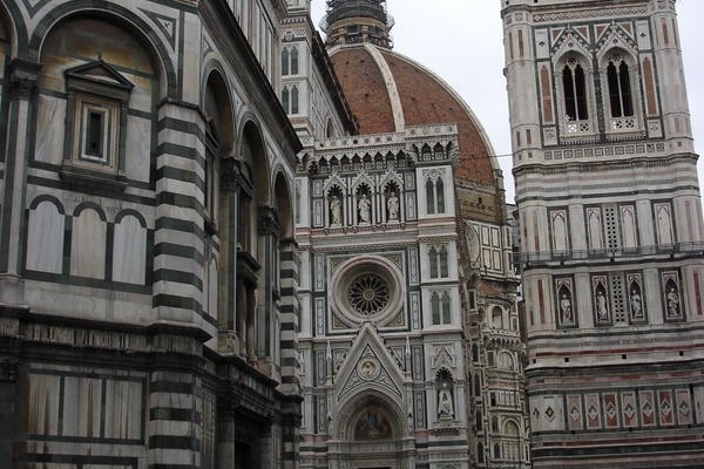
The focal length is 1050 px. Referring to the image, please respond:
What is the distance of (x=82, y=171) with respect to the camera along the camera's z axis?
1543 cm

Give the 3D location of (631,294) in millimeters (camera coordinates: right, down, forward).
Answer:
(11598, 2504, 43406)

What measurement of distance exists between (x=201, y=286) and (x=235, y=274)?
7.15 ft

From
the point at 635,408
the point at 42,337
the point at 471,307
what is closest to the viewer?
the point at 42,337

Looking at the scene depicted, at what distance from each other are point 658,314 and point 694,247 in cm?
314

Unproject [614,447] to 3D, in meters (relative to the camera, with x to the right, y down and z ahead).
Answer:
(10.38, 8.43, 41.44)

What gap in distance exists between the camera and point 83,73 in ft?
51.6

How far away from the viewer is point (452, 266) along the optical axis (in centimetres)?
4650

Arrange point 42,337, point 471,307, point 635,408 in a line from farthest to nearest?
point 471,307 → point 635,408 → point 42,337

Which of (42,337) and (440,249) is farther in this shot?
(440,249)

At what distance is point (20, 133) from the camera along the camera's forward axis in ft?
48.6

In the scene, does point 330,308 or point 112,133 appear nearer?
point 112,133

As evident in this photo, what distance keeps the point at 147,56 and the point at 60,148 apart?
2.29 meters

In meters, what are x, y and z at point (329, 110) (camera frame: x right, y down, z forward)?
(-1.25, -6.78, 57.41)

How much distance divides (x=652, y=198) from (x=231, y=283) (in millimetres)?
29815

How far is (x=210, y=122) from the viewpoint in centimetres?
1812

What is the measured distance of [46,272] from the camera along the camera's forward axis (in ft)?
48.6

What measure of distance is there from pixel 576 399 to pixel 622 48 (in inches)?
625

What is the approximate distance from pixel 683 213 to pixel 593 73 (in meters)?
7.69

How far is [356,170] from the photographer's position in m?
49.0

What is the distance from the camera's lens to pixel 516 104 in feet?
153

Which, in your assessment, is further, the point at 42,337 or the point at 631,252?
the point at 631,252

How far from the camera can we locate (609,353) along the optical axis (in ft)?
140
